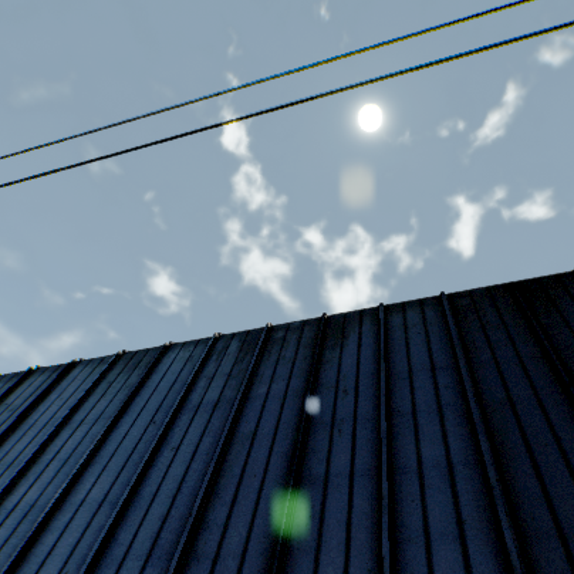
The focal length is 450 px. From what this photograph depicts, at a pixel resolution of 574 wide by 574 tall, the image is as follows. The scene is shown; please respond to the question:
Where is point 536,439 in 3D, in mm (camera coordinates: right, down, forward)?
(3536, 2184, 5937)

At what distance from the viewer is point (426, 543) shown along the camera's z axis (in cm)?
508

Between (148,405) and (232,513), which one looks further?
(148,405)

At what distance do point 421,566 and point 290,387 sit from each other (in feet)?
14.8

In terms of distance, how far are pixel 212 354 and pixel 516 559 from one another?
8038 mm

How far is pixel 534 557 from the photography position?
452 centimetres

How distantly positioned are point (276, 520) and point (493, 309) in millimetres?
6160

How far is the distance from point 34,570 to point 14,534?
1.13 meters

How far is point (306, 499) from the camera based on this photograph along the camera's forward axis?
6271 millimetres

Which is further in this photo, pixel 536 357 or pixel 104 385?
pixel 104 385

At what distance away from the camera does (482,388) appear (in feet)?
23.6

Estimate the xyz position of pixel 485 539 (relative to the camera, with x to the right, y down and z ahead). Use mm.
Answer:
(2360, 3019, 4896)

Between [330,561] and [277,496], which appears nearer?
[330,561]

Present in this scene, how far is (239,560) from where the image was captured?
571 centimetres

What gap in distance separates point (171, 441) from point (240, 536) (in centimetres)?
295

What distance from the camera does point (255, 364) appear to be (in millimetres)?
10005

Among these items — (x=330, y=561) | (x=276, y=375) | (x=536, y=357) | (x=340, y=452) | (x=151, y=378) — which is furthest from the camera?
(x=151, y=378)

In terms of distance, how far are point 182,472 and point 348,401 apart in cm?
313

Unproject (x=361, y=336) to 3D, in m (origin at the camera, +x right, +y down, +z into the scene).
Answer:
(1.66, 1.14, 9.83)

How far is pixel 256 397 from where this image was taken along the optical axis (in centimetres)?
896

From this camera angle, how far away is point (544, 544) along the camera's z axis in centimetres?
461

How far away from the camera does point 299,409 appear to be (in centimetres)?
818

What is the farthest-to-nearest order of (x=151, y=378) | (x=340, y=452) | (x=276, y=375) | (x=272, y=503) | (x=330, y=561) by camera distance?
(x=151, y=378) > (x=276, y=375) > (x=340, y=452) > (x=272, y=503) > (x=330, y=561)
